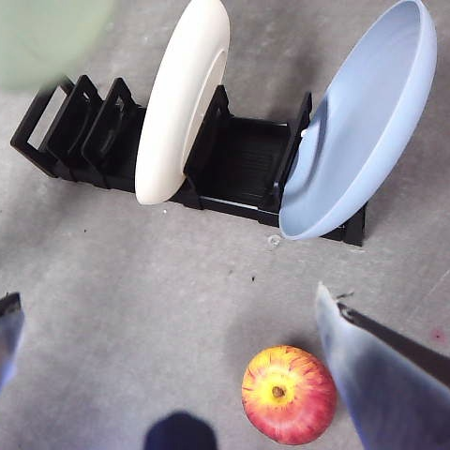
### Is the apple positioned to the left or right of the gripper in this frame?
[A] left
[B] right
[B]

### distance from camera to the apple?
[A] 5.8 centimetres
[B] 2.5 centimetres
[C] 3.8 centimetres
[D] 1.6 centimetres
[A]

